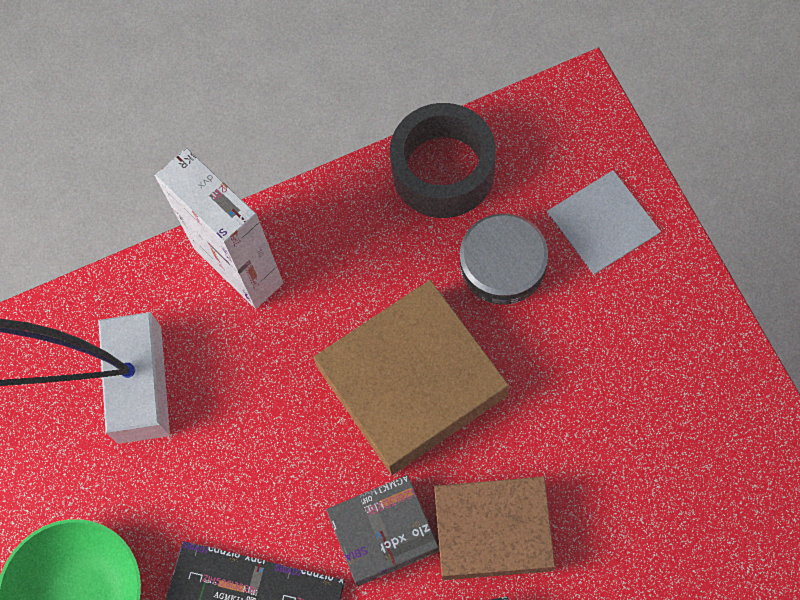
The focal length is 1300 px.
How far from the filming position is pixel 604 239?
1.282 metres

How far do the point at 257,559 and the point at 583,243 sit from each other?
17.24 inches

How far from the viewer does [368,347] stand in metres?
1.218

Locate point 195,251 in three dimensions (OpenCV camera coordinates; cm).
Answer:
(-20.5, -4.9, 130.3)

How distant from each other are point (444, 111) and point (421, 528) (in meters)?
0.411

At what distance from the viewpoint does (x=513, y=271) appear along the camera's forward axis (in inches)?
48.86

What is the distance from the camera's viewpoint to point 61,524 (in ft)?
3.867

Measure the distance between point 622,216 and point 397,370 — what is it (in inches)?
11.01

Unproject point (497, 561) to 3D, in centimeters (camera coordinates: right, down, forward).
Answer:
(8.7, 23.3, 115.5)

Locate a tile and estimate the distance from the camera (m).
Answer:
[603,222], 1.288 m

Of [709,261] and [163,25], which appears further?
[163,25]

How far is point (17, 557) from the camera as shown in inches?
46.28

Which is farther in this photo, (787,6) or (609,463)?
(787,6)

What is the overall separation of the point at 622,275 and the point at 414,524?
0.321 metres

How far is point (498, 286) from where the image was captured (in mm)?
1237

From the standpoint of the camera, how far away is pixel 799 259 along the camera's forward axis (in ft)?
7.153

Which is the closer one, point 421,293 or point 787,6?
point 421,293

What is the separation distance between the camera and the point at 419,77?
2334mm
